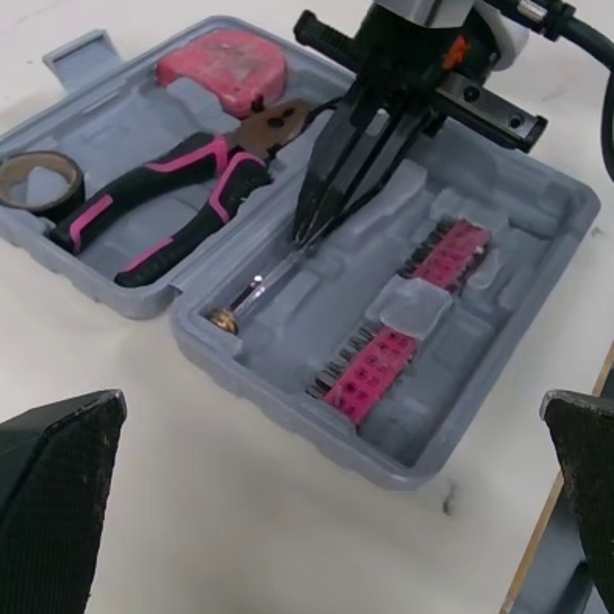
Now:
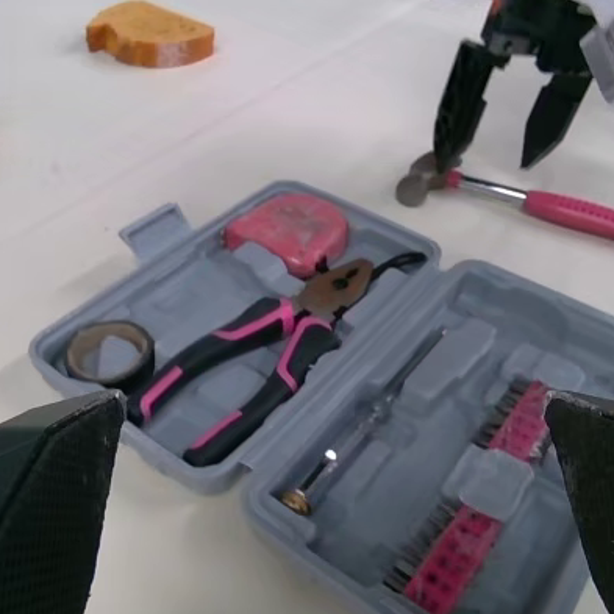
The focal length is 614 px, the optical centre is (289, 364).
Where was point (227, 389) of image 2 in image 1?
[158, 219]
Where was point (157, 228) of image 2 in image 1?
[84, 56]
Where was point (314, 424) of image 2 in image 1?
[245, 251]
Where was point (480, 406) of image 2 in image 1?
[407, 244]
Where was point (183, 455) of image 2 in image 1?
[114, 278]
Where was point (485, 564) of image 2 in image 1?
[400, 375]
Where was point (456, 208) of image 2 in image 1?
hidden
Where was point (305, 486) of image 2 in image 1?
[233, 306]
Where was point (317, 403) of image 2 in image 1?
[248, 233]
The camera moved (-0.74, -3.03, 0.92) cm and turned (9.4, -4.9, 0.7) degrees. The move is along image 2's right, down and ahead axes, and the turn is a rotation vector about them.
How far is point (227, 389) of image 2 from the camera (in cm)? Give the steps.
Same point in image 1: (158, 219)
Lens distortion: small
Without the rotation = (158, 219) rotated by (-9.4, 4.9, -0.7) degrees = (214, 325)
Parallax in y = 325 − 389 = -64 px
Pixels from centre = 325 − 364 = -39 px
Depth = (focal length × move down − pixels from centre × move ahead) ÷ parallax = (614 × (-3.03) − (-39) × 0.92) ÷ (-64) = (-1860.42 − (-35.88)) ÷ (-64) = -1824.54 ÷ (-64) = 28.5 cm
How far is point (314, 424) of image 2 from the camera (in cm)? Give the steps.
Same point in image 1: (245, 251)
Lens distortion: small
Without the rotation = (245, 251) rotated by (-9.4, 4.9, -0.7) degrees = (297, 353)
Parallax in y = 353 − 424 = -71 px
Pixels from centre = 353 − 364 = -11 px
Depth = (focal length × move down − pixels from centre × move ahead) ÷ parallax = (614 × (-3.03) − (-11) × 0.92) ÷ (-71) = (-1860.42 − (-10.12)) ÷ (-71) = -1850.3 ÷ (-71) = 26.1 cm
